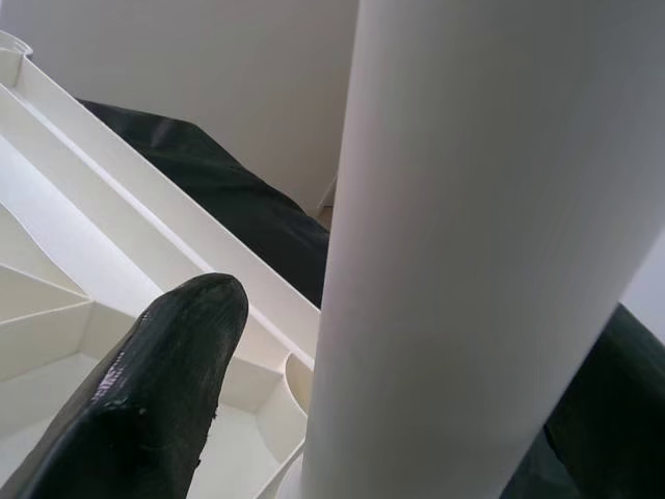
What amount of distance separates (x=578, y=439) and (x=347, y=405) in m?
0.038

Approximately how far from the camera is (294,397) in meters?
0.205

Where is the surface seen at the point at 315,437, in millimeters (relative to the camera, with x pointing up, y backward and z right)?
(-36, -78, -3)

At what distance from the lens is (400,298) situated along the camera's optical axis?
0.180 ft

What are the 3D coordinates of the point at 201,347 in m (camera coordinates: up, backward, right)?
(-0.018, -0.073, -0.023)

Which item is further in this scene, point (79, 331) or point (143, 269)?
point (143, 269)

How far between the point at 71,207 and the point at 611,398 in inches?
12.14

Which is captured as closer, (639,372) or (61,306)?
(639,372)

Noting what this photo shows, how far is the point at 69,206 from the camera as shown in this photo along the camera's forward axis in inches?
10.98

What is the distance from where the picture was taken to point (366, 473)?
0.225 feet

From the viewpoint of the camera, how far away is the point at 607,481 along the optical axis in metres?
0.064

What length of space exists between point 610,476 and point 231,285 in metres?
0.073

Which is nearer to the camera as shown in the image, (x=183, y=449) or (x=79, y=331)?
(x=183, y=449)

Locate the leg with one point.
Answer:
[478,260]

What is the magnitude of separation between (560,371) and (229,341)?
59mm

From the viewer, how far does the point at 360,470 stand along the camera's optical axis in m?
0.069

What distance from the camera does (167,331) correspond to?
6.7 cm

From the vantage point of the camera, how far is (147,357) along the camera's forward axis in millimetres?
62
